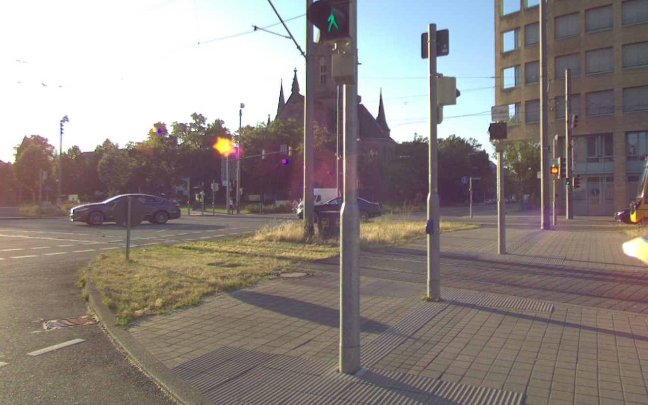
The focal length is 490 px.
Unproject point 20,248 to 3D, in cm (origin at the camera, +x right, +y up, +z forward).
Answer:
(-793, -116, 1394)

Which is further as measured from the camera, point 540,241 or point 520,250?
point 540,241

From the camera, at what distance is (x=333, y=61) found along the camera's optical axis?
382 cm

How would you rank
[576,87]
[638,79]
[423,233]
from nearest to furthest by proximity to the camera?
[423,233], [638,79], [576,87]

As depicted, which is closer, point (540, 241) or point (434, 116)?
point (434, 116)

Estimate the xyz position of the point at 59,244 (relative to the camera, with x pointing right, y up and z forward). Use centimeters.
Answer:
(-767, -116, 1534)

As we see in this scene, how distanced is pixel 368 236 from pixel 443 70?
7.94m

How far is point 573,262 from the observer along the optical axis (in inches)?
355

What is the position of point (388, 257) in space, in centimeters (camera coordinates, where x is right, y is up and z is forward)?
(147, -118, 1091)

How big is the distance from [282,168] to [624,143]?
2092 inches

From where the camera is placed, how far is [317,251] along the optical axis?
1170cm

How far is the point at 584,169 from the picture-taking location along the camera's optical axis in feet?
132

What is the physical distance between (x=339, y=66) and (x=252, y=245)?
10.5 m

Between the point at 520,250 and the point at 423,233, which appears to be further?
the point at 423,233

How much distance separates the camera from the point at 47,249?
13.4 m

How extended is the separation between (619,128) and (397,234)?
1284 inches

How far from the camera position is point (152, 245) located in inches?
573

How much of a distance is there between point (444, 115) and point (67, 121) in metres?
75.3

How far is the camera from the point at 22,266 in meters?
10.2

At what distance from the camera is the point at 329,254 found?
436 inches

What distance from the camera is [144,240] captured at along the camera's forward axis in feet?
54.8

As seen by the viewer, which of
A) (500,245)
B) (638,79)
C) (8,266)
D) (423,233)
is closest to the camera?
(8,266)

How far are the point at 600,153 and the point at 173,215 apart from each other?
3849cm
